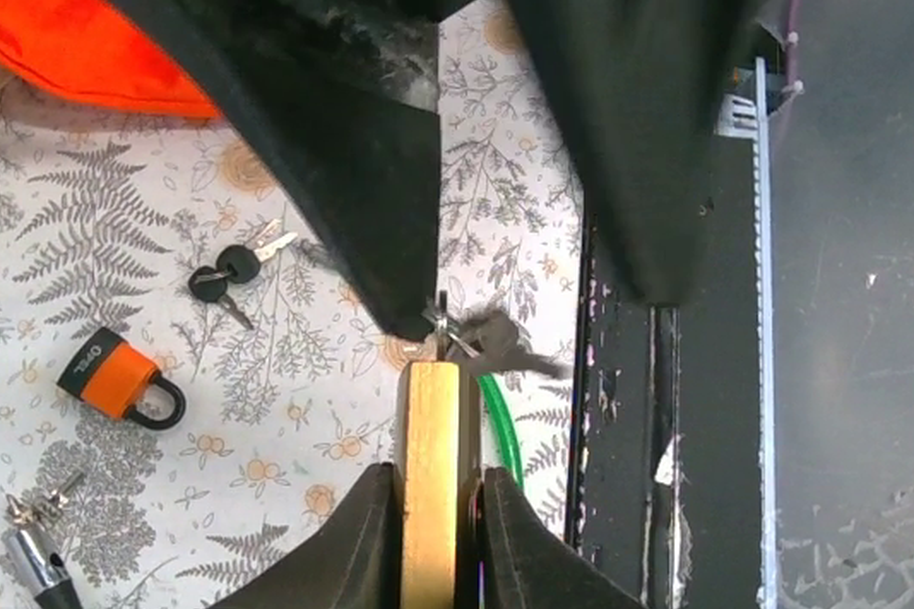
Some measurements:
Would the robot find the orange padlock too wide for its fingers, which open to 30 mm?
yes
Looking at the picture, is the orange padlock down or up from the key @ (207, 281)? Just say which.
down
